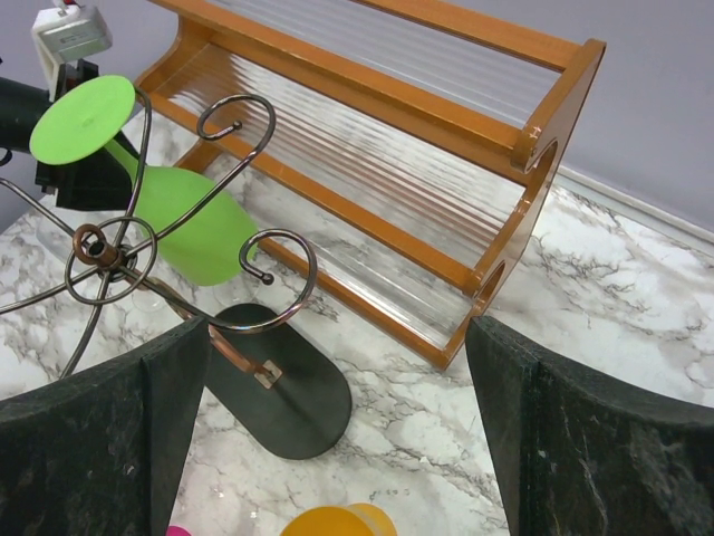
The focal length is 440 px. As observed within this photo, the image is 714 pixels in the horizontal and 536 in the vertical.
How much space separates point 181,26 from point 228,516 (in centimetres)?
58.8

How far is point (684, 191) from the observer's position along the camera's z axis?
1.725 ft

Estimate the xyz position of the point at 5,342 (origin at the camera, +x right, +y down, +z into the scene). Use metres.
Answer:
(-0.501, 0.102, 0.614)

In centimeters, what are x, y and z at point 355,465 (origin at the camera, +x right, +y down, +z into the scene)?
(-0.4, 21.3, 47.8)

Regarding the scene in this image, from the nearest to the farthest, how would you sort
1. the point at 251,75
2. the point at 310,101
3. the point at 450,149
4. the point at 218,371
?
the point at 450,149 → the point at 218,371 → the point at 251,75 → the point at 310,101

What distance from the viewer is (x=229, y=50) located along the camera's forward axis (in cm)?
58.3

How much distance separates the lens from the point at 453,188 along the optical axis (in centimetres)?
61.0

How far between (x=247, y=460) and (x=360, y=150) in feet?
1.486

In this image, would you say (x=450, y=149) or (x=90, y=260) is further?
(x=450, y=149)

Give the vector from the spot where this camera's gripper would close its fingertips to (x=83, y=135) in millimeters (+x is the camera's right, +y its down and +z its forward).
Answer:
(-166, -102, 123)

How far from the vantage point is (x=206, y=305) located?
59.1 cm

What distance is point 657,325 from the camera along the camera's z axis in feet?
1.623

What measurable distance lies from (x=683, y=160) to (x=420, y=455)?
17.57 inches

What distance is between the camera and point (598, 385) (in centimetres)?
8.6

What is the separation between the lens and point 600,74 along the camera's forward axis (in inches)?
18.96

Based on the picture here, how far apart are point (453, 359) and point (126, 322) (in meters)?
0.439

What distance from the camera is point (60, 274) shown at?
25.64 inches

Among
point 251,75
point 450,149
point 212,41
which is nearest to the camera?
point 450,149

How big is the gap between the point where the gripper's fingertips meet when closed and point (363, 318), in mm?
402

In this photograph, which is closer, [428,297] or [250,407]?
[250,407]

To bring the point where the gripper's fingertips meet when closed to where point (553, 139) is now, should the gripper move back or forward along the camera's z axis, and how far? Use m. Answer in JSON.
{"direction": "forward", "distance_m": 0.158}

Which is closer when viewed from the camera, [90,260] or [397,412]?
[90,260]

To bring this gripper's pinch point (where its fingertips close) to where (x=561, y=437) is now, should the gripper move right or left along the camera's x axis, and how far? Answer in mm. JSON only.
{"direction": "right", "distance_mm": 46}

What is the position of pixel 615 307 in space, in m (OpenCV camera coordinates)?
(0.300, 0.044, 0.510)

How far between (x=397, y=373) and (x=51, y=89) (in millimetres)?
426

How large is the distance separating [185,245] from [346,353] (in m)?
0.242

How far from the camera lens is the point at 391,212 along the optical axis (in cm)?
61.1
